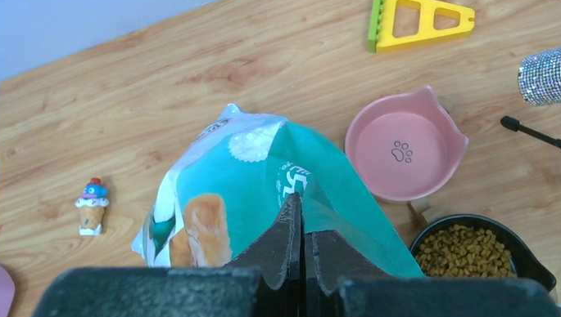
Is the pink bowl at (432, 131) nearer the camera than the small ice-cream toy at (92, 205) is? Write 1 for yes and 0 for no.
Answer:
1
need distance the small ice-cream toy at (92, 205) to the pink bowl at (432, 131)
[meters] A rough figure will do. Tell me briefly.
Answer:
It comes to 0.45 metres.
Is the surface at (536, 74) or the surface at (131, 48) the nearer one? Tell me briefly.
Answer:
The surface at (536, 74) is the nearer one.
Please tell me the depth of the surface at (559, 256) as seen from the camera. [meters] A rough figure will do. Tell me briefly.
Answer:
0.36 metres from the camera.
